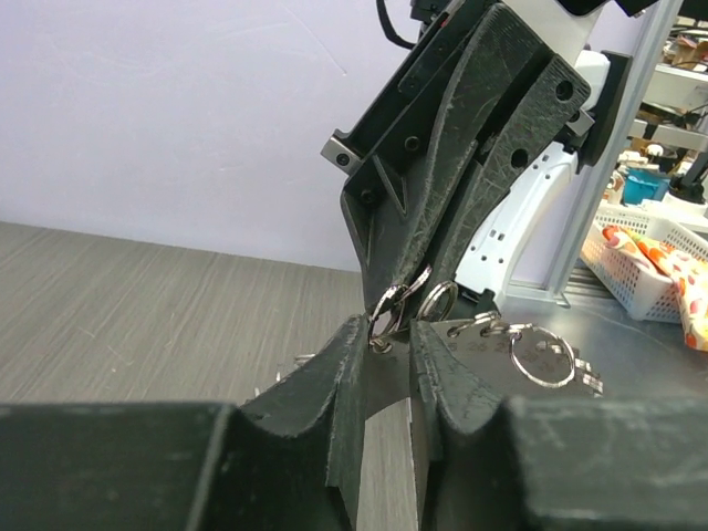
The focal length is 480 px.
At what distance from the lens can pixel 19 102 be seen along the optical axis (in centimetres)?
73.2

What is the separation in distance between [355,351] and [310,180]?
2.235 feet

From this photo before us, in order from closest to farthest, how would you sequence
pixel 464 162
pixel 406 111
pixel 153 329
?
pixel 464 162
pixel 406 111
pixel 153 329

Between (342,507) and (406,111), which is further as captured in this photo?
(406,111)

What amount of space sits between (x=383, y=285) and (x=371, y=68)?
0.60 metres

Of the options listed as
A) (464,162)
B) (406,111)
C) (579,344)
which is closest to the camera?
(464,162)

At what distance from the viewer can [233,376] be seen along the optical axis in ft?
1.85

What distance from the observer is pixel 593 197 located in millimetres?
752

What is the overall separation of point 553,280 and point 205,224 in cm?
61.3

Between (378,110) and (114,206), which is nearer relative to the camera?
(378,110)

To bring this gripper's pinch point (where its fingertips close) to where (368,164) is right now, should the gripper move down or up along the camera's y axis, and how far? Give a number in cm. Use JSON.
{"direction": "up", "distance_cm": 6.2}

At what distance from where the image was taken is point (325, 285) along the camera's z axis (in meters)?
0.77

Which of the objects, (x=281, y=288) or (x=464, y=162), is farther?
(x=281, y=288)

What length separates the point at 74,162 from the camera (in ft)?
2.53

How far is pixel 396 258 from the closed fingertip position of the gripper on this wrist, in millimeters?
24

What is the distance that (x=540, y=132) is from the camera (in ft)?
0.59

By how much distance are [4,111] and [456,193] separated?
81.1 centimetres

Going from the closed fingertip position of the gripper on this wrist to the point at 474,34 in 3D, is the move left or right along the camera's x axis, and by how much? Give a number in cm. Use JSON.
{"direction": "right", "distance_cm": 3.4}

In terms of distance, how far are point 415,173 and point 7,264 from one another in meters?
0.71

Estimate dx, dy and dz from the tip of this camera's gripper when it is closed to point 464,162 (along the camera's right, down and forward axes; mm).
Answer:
(30, -57, 23)

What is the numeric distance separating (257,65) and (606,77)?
1.519 ft

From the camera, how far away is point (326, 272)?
805mm

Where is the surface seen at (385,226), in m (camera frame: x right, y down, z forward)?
(0.013, -0.015, 0.187)

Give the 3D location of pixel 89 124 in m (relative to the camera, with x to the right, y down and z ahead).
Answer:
(-0.392, -0.210, 0.742)

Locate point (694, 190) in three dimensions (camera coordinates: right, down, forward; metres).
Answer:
(0.930, -0.205, 1.224)

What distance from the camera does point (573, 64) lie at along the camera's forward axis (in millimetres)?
189

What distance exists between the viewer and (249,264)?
0.79m
